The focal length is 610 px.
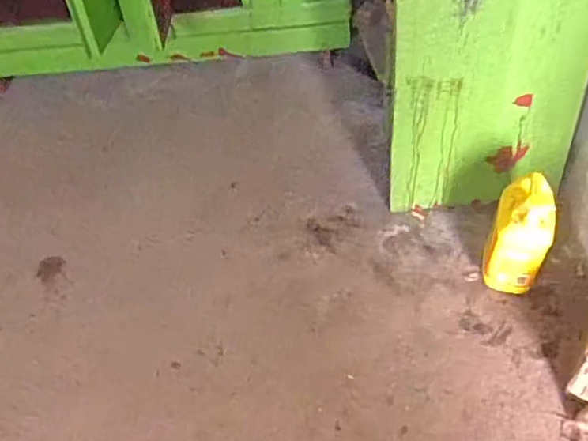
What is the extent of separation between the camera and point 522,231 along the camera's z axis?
4.701ft

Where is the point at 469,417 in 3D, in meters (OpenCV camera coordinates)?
(0.381, 0.428, 1.332)

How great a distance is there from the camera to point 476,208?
67.98 inches

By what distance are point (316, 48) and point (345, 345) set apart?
1167 millimetres

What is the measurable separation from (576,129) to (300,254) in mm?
761

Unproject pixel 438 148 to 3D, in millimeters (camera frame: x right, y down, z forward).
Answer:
(386, -191, 1643)

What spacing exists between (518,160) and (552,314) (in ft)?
1.393

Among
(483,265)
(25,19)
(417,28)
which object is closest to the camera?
(417,28)

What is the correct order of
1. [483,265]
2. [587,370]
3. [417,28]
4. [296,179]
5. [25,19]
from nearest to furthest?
[587,370] → [417,28] → [483,265] → [296,179] → [25,19]

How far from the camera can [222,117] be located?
77.42 inches

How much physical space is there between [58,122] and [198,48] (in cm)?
55.5

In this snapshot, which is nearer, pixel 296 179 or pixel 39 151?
pixel 296 179

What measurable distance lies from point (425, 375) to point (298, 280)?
15.50 inches

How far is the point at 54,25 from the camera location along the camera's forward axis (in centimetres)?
212.3

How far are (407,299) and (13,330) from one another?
101.2 centimetres

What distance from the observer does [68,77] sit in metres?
2.214

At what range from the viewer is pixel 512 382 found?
4.578 feet

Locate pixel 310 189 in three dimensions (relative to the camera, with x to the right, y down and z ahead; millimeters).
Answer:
(49, -94, 1849)

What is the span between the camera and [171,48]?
209.6 cm

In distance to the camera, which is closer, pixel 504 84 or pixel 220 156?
pixel 504 84

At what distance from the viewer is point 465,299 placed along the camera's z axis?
1.548 m

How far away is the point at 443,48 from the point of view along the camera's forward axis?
1.429 meters

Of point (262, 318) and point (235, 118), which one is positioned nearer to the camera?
point (262, 318)
